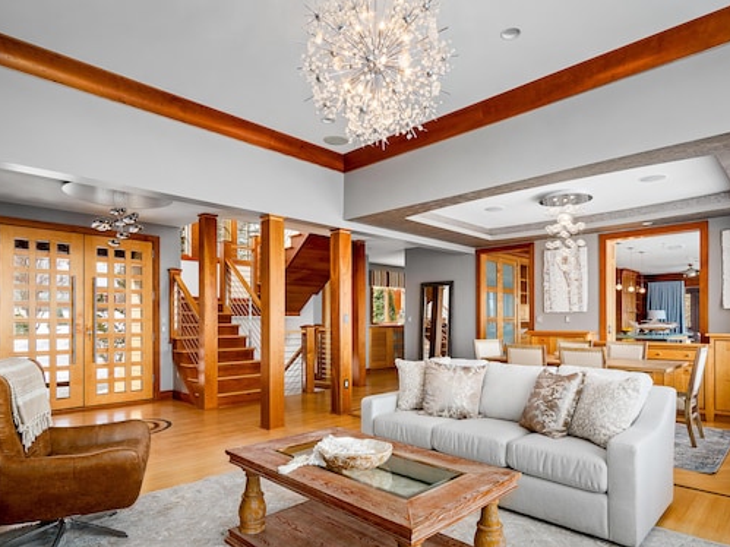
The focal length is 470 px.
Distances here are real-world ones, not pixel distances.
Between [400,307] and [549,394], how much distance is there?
9.25 meters

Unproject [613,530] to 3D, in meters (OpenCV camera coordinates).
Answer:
(1.39, 1.43, 2.54)

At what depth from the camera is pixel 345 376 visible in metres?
6.10

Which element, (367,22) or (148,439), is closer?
(367,22)

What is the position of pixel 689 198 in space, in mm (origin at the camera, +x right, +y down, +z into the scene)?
(4125, -954, 5891)

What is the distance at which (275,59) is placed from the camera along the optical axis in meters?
3.63

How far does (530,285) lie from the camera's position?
318 inches

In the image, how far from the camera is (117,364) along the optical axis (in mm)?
6915

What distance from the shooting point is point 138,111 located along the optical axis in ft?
14.0

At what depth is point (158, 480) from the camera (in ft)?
12.2

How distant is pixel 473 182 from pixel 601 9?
1812 mm

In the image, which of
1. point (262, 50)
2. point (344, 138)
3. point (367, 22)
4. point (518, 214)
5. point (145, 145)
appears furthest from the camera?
point (518, 214)

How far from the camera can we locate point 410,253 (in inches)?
386

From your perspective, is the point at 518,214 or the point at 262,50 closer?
the point at 262,50

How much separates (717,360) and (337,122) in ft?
17.5

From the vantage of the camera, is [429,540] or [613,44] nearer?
[429,540]

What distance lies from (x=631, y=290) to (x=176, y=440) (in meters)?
14.2

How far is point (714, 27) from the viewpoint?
3.05 meters

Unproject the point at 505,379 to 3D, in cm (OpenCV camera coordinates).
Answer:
(114, 86, 378)

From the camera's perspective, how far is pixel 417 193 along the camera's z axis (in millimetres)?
5106

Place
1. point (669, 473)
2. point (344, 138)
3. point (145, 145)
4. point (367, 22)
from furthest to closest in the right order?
point (344, 138) → point (145, 145) → point (669, 473) → point (367, 22)

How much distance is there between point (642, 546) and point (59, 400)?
22.4 ft

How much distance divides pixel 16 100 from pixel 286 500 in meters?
3.54
